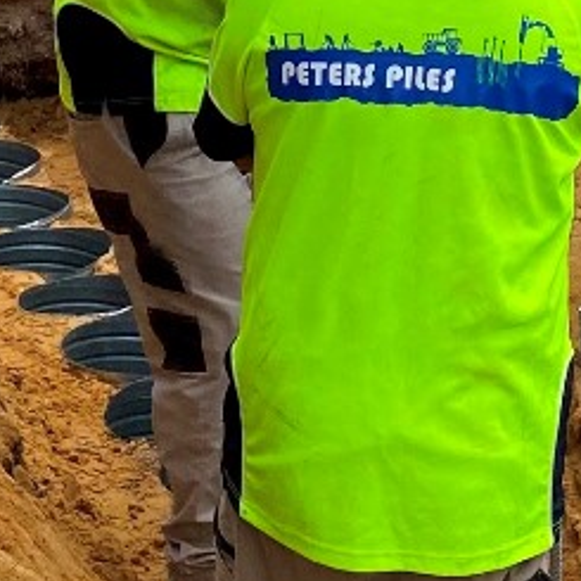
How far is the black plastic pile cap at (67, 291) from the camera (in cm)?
632.4
